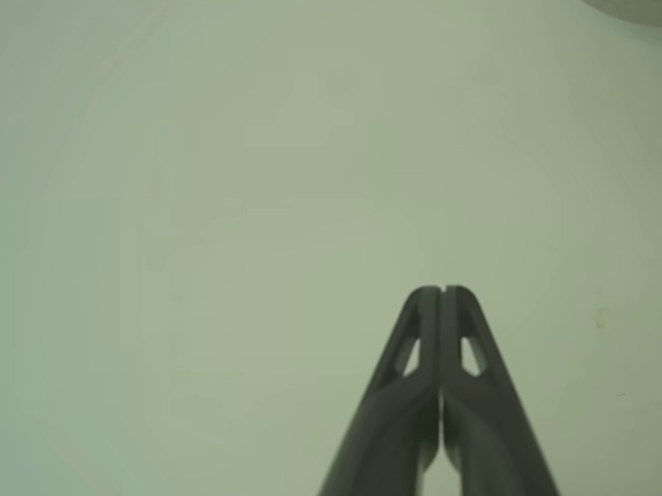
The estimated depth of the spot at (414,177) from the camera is 624 millimeters.
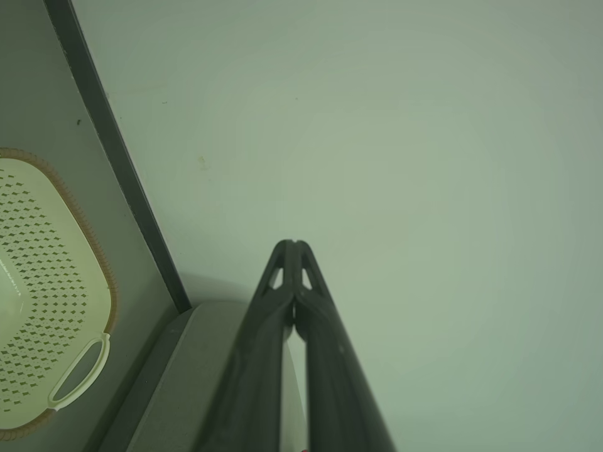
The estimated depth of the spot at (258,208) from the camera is 687 millimeters.
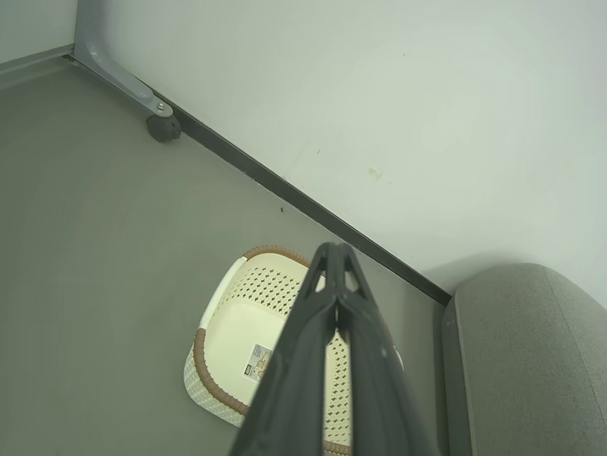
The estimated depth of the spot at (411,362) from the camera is 692 millimeters.
